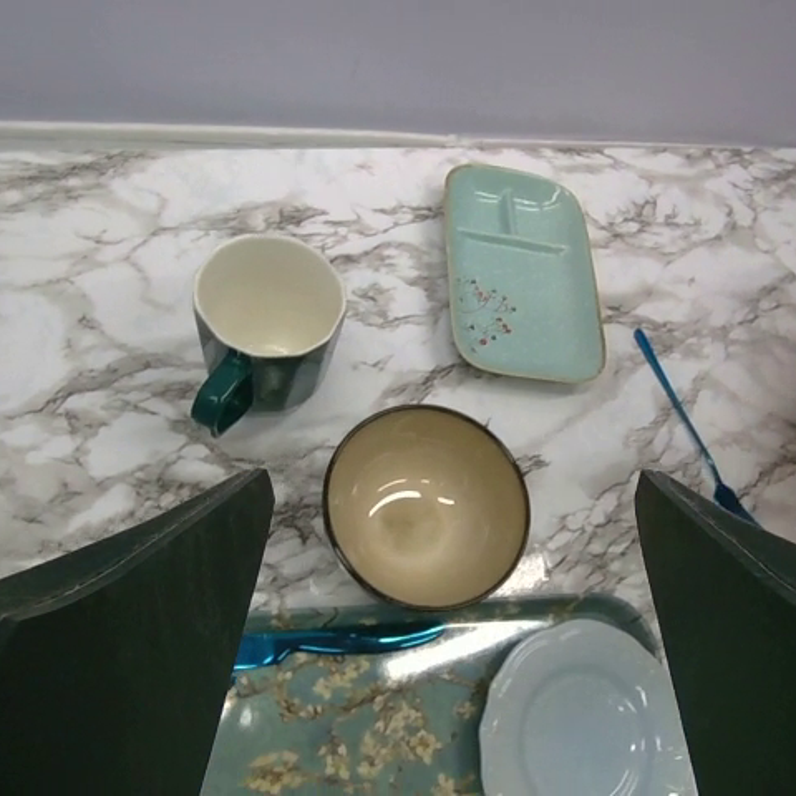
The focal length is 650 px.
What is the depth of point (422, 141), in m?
0.63
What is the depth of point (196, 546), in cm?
11.3
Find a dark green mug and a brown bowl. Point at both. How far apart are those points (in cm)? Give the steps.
Dark green mug: at (267, 294), depth ~ 38.4 cm
Brown bowl: at (427, 506), depth ~ 44.7 cm
Gap across the image ~ 16.2 cm
Depth gap = 44.7 - 38.4 = 6.3 cm
Distance = sqrt(gap across the image**2 + depth gap**2) = sqrt(16.2**2 + 6.3**2) = 17.4 cm
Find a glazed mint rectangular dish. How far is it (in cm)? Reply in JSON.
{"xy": [526, 310], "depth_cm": 56.0}
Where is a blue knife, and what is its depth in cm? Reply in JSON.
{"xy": [367, 639], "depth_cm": 40.3}
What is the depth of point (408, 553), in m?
0.43
